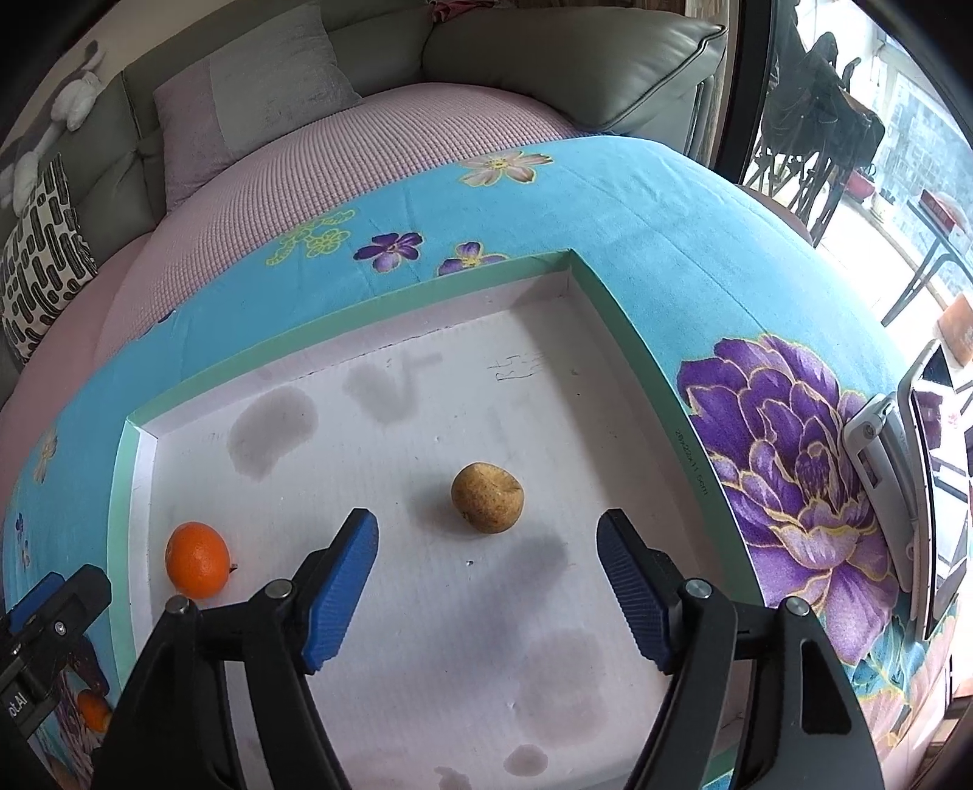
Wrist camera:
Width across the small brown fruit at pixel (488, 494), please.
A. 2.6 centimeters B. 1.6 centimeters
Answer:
A
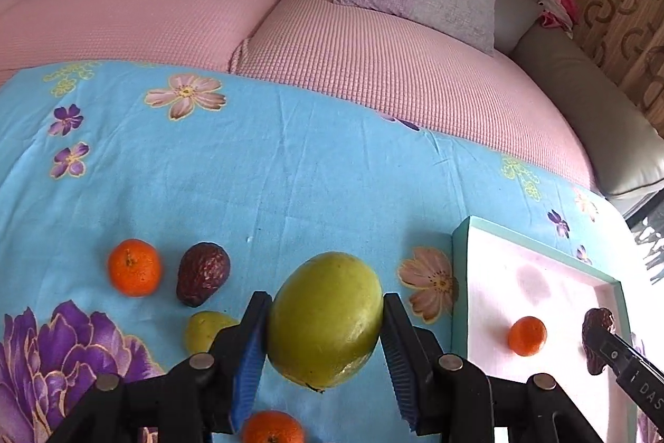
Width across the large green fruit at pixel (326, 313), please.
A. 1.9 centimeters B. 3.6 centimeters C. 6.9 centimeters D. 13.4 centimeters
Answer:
B
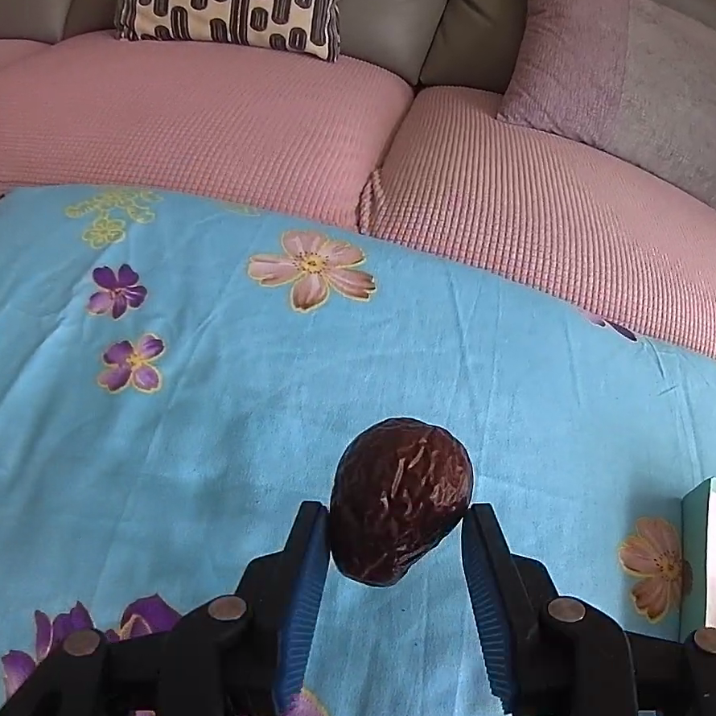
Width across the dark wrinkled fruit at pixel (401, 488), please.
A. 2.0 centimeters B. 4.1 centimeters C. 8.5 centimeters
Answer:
B
